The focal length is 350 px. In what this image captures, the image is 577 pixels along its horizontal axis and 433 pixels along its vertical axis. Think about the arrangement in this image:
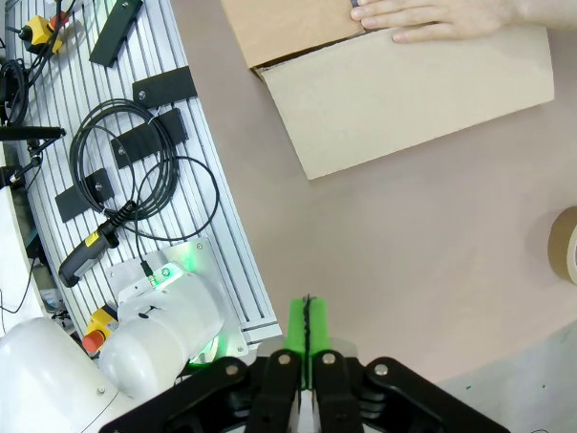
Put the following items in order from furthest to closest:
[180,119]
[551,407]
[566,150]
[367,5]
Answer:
1. [551,407]
2. [180,119]
3. [566,150]
4. [367,5]

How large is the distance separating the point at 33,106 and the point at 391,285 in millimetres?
808

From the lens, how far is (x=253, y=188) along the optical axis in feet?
1.390

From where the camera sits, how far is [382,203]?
0.409 m

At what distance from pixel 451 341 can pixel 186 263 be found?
0.458 metres

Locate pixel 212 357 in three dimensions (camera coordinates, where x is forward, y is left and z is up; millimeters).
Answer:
(601, 145, -267)

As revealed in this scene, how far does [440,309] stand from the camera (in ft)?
1.379

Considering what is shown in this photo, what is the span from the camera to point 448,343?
426 millimetres

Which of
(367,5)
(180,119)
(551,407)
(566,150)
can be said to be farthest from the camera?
(551,407)

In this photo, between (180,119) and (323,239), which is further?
(180,119)

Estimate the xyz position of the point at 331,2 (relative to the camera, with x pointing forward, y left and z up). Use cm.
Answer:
(28.6, -4.1, 20.9)

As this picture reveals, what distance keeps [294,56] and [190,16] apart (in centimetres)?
20.7

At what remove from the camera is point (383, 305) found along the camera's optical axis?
42.8cm

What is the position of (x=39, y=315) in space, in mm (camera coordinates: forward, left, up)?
(592, 555, -217)

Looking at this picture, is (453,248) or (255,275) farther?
(255,275)

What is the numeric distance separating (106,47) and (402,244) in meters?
0.633

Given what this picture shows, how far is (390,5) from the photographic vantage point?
0.275 metres

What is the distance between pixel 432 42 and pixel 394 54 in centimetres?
4.3

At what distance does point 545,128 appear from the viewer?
366mm

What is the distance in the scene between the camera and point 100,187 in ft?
1.930

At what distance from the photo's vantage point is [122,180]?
59.3 cm

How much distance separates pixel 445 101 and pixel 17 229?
811 mm

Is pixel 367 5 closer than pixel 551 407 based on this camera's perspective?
Yes
